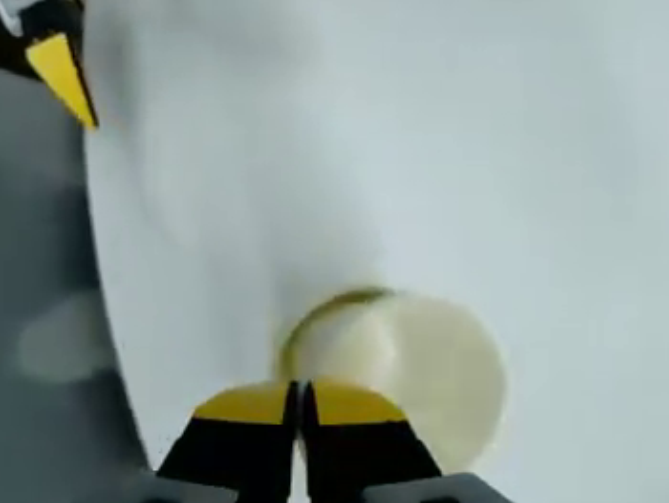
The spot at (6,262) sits 21.2 cm from the camera.
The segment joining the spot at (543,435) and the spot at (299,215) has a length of 25.6 cm.
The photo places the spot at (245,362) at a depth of 25.5 cm.
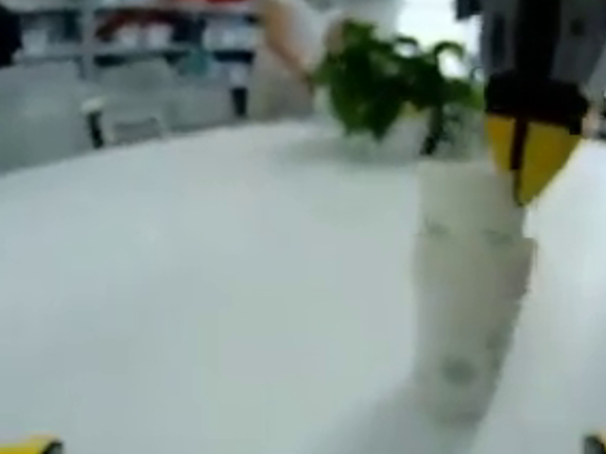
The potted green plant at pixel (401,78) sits 84.3 cm from the camera.
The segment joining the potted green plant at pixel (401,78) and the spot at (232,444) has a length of 76.8 cm.
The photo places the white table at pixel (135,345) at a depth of 32.3 cm.
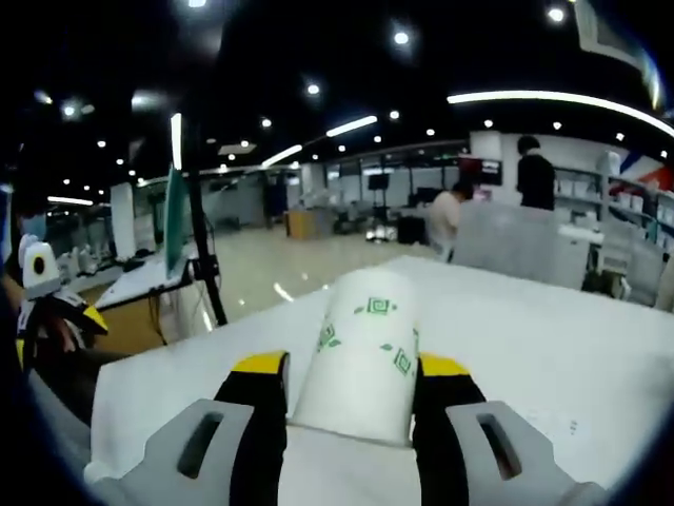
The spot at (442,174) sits 482.9 cm from the camera.
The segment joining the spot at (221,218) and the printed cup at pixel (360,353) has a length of 654.2 cm.
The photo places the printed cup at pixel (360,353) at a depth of 7.9 cm.
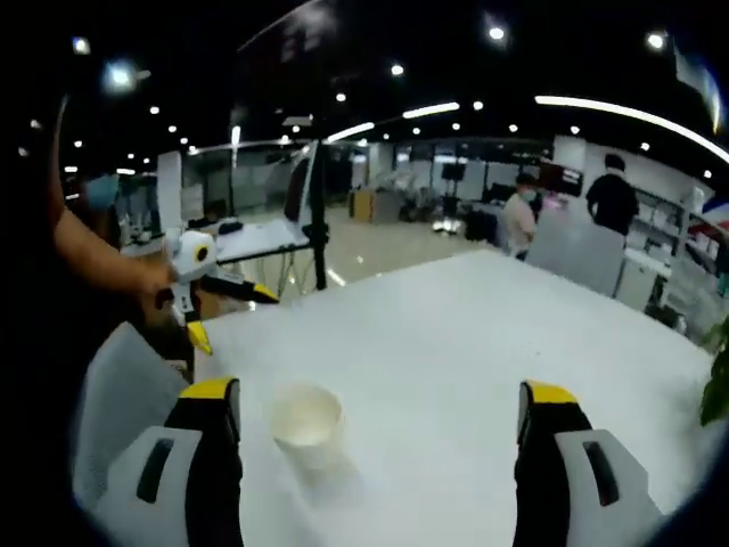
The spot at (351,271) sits 309.6 cm from the camera.
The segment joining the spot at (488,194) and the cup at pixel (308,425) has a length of 529.8 cm.
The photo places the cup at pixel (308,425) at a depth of 17.5 cm.
